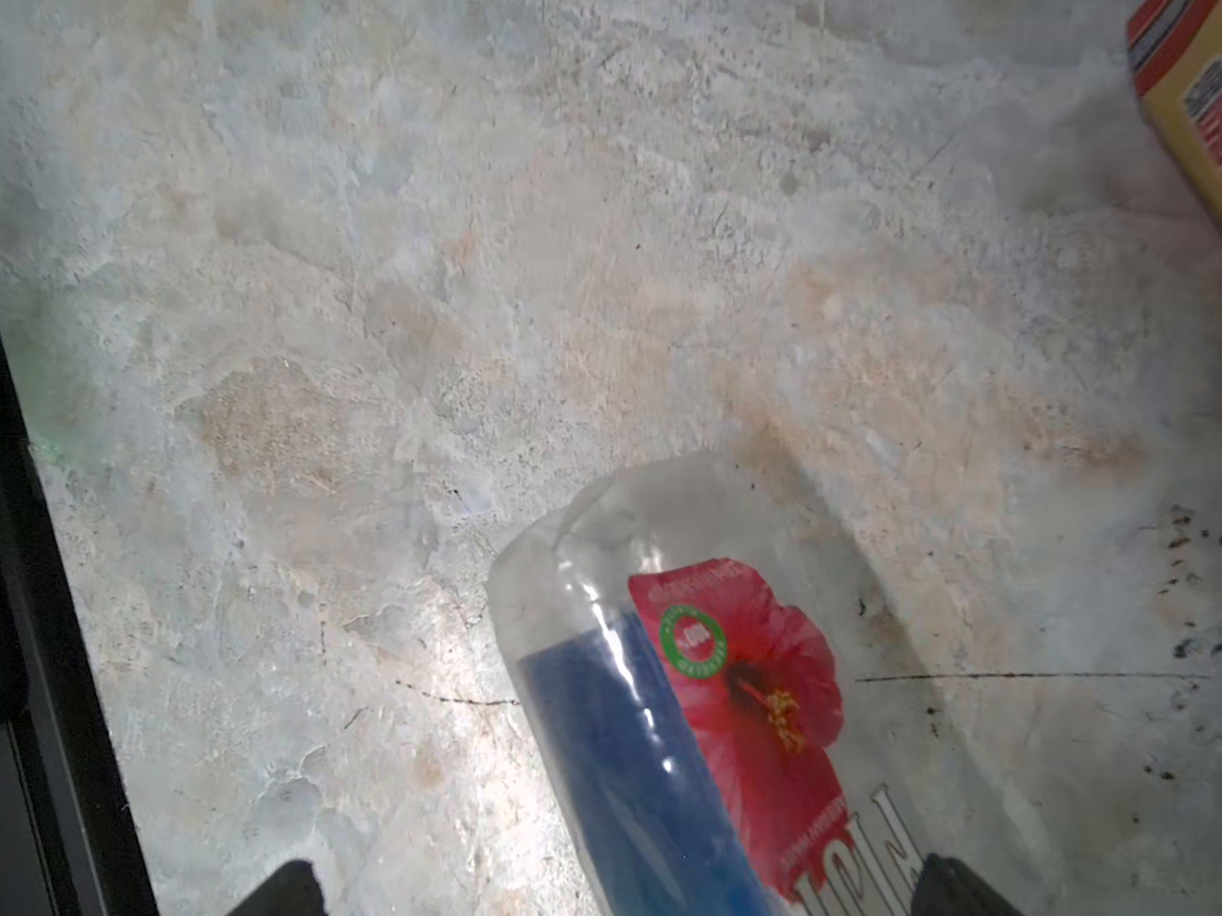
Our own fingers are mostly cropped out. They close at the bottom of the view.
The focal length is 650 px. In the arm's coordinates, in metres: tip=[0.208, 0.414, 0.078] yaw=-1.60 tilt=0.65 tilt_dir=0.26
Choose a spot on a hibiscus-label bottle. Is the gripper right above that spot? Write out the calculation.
Hibiscus-label bottle: at (713, 761)
Going straight down, the gripper lands at: (629, 856)
Error right in the picture ≈ 0.014 m
Error up in the picture ≈ 0.017 m
Picture right, in the arm's axes = (cos(yaw), sin(yaw)) = (cos(-1.60), sin(-1.60)) = (-0.029, -1.000)
Picture up, in the arm's axes = (-sin(yaw), cos(yaw)) = (1.000, -0.029)
Move = error right × picture right + error up × picture up = 0.014 × (-0.029, -1.000) + 0.017 × (1.000, -0.029) = (0.017, -0.014) m
Target = tip + move = (0.208, 0.414) + (0.017, -0.014) = (0.225, 0.400) m
Distance to move = √(0.017² + (-0.014)²) = 0.022 m
Lined up (within 0.02 m)? 0.022 ≥ 0.02, so no
